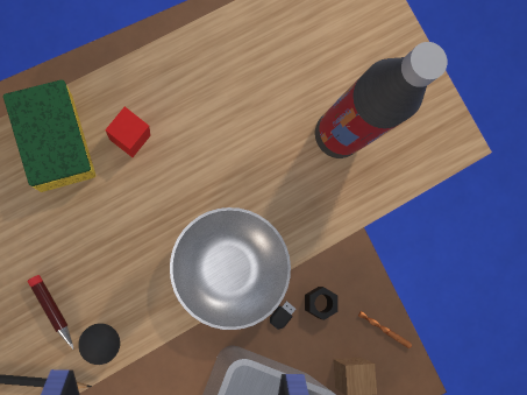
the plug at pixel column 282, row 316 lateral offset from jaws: Right 9 centimeters.
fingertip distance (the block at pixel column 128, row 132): 35 centimeters.
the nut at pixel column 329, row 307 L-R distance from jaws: Right 15 centimeters.
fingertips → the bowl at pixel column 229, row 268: 33 centimeters.
